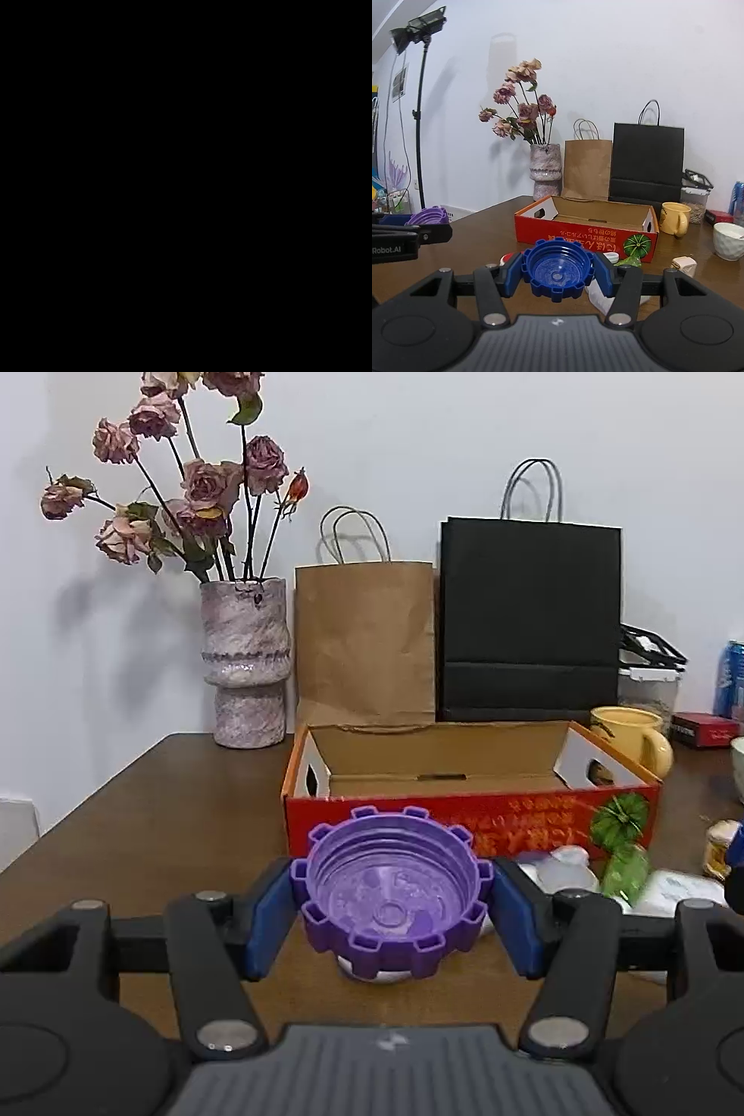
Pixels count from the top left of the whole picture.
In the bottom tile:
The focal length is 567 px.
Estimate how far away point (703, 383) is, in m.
0.742
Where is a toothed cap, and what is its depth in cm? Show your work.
Pixel: (395, 891)
Endpoints: (297, 893), (487, 893)
Apparent size = 487 − 297 = 190 px
True size ≈ 4.6 cm
Distance = focal length × true size / apparent size = 567 × 4.6 / 190 = 13.7 cm
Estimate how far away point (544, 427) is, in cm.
78.0
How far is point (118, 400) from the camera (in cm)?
76.3
